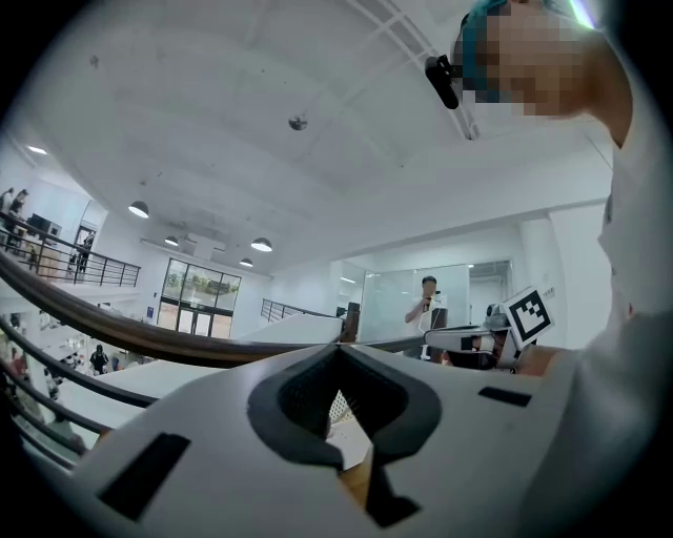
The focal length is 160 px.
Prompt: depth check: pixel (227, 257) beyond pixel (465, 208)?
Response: yes

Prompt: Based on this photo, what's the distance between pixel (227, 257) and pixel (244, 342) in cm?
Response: 706 cm

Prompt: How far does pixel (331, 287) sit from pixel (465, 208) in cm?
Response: 306 cm

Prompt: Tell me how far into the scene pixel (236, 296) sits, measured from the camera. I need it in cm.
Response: 630 cm

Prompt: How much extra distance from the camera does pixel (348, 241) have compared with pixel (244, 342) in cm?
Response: 257 cm

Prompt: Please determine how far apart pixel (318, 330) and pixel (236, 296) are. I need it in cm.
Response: 580 cm

